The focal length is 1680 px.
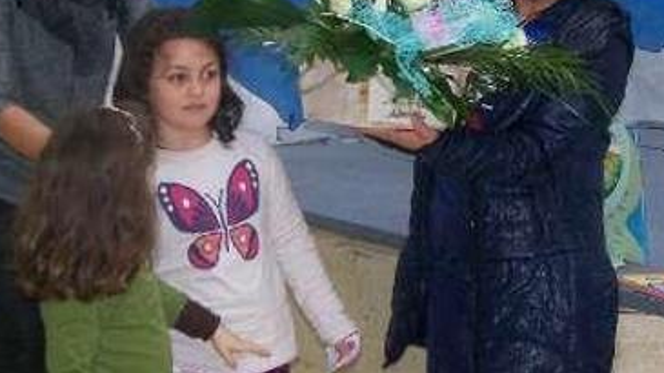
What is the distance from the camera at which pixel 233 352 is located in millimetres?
2464

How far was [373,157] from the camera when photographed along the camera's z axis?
15.8 feet

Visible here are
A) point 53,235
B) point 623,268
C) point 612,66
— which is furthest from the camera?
point 623,268

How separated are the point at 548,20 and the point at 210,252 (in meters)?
0.67

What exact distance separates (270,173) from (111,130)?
38 cm

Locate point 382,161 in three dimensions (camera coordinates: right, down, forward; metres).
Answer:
(0.14, -0.07, 4.76)

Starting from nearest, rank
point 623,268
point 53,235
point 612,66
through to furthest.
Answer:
point 53,235 → point 612,66 → point 623,268

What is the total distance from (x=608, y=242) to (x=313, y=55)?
1.04 meters

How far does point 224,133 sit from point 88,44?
45 cm

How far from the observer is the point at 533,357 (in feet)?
8.80

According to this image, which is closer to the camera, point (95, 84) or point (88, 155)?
point (88, 155)

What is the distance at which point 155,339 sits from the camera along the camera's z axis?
7.60 feet

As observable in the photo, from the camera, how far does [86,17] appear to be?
9.42ft

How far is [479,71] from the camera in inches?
95.5

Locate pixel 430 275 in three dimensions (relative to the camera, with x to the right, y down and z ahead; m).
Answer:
(0.17, 0.15, 2.85)

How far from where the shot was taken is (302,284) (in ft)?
8.61

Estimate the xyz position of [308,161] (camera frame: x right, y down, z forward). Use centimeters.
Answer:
(-7, -7, 471)

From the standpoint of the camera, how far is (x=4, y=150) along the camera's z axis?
2861 mm

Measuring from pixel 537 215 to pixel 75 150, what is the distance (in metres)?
0.79

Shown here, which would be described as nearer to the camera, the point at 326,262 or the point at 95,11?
the point at 95,11

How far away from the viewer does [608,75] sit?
2.63 m

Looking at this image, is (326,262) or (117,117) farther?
(326,262)

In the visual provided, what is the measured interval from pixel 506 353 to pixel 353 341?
273 mm
